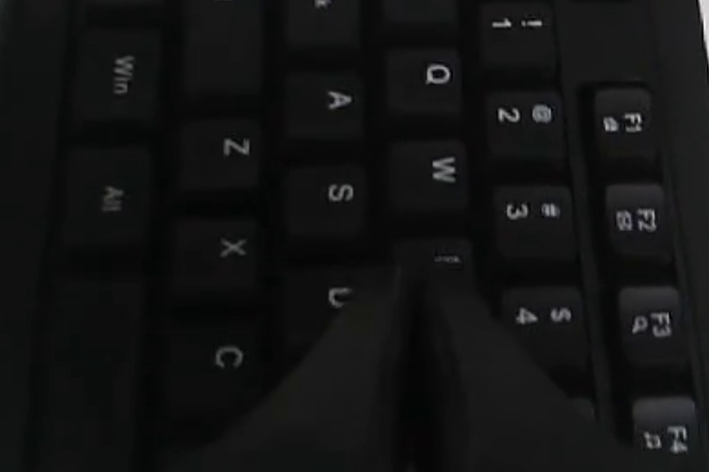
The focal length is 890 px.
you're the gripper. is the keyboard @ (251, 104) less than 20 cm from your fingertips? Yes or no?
Yes.
